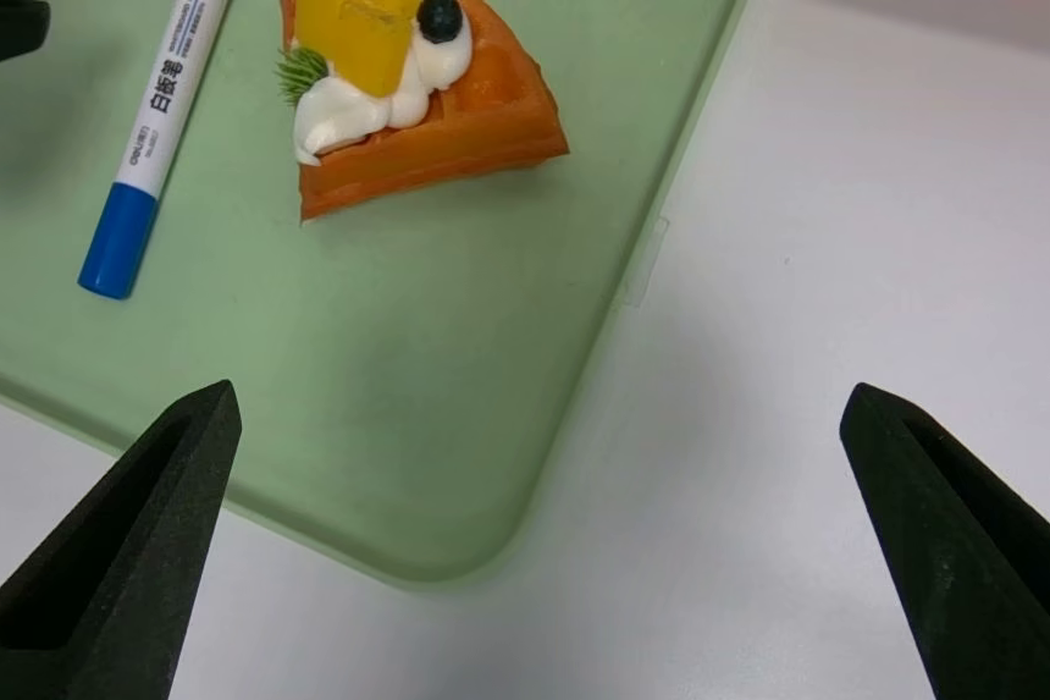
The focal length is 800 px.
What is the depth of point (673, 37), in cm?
26.1
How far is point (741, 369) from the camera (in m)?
0.244
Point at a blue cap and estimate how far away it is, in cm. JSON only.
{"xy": [112, 260], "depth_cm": 27.3}
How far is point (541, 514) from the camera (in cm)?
24.9
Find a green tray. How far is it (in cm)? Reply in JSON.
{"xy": [394, 319], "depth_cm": 26.5}
